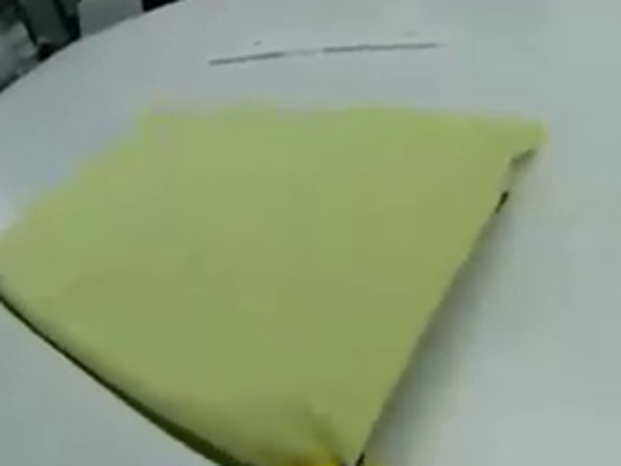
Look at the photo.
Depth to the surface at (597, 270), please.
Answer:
6.3 in
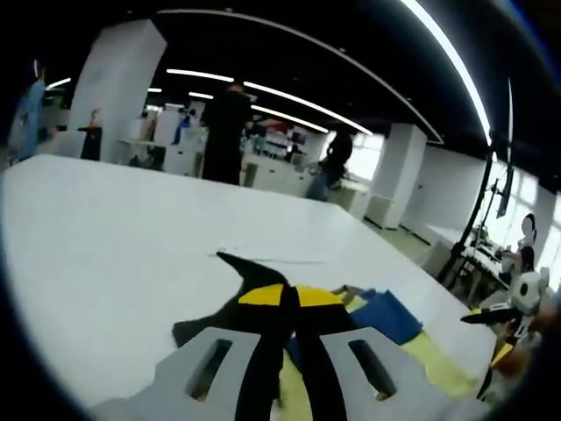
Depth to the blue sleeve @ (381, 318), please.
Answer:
11.5 in
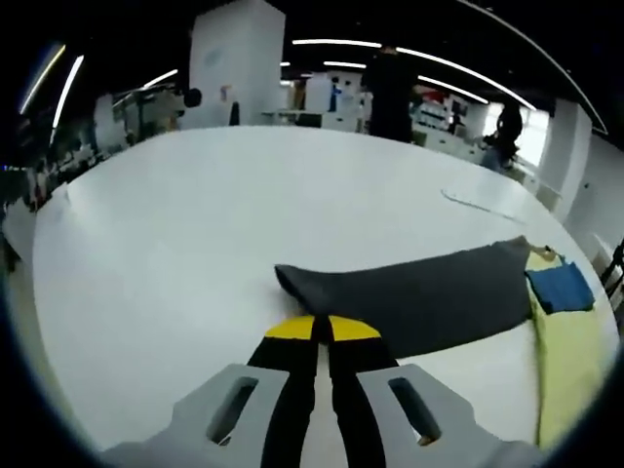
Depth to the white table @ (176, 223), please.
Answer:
9.6 in
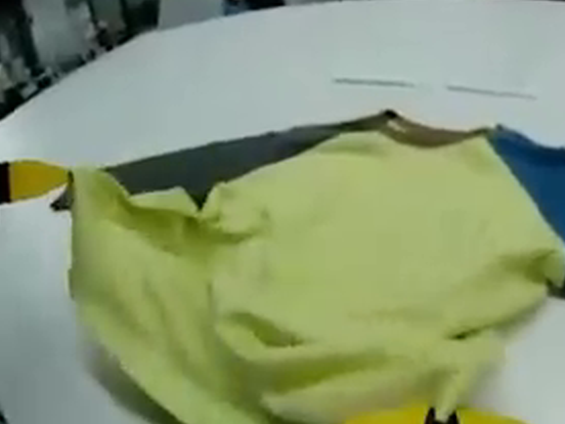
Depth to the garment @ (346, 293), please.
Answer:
9.4 in
